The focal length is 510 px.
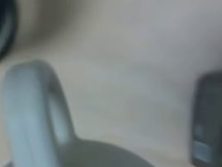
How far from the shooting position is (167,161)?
357 mm

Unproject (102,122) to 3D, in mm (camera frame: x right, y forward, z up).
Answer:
(-6, 352, -27)

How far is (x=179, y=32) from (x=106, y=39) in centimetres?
5.0

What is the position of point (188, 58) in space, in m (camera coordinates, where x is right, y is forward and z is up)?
(0.053, 0.359, 0.017)

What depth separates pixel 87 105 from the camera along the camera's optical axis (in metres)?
0.350

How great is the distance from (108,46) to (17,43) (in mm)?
63

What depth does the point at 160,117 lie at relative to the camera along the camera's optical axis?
35.6 cm

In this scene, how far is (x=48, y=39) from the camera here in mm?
348

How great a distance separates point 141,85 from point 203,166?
0.222 ft

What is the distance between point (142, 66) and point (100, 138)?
0.188ft

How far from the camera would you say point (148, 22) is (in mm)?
356

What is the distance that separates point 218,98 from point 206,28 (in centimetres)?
6.7

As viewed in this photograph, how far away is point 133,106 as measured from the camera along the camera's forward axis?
35.4 cm

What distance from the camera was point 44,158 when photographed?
0.298ft

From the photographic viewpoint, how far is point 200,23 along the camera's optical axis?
360 mm

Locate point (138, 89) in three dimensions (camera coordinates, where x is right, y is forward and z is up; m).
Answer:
(0.019, 0.355, -0.004)

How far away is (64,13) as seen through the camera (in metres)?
0.349

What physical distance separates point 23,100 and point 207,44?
0.925 feet
